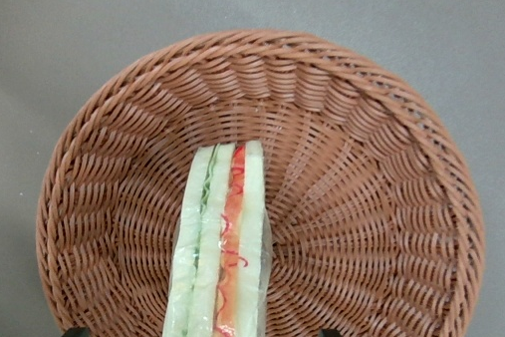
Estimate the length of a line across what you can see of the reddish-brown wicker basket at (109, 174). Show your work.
Physical size ≈ 29.0 cm
Edges: (52, 312), (461, 156)
Size in the image = √((461 - 52)² + (312 - 156)²) = 438 px
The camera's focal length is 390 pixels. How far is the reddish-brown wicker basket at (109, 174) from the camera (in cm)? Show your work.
Depth = focal length · physical size / size in the image = 390 · 29.0 / 438 = 25.8 cm
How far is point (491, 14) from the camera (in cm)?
25.4
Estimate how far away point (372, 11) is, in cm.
26.1
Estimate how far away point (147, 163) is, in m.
0.290
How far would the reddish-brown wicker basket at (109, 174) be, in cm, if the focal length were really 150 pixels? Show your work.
Depth = focal length · physical size / size in the image = 150 · 29.0 / 438 = 9.9 cm
